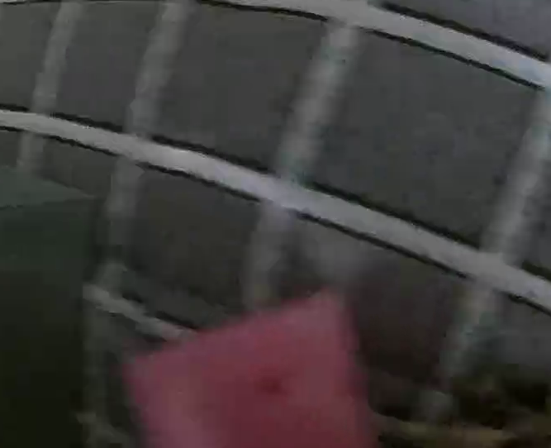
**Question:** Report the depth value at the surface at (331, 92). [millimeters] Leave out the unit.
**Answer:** 106

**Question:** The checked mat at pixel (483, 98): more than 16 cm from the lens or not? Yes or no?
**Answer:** no

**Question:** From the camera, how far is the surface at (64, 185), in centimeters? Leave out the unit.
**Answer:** 13.7

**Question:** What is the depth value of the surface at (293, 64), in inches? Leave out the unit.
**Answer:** 4.3

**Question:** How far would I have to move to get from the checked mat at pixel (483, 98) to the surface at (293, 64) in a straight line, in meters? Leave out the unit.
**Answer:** 0.041

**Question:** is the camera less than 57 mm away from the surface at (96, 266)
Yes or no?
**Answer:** no

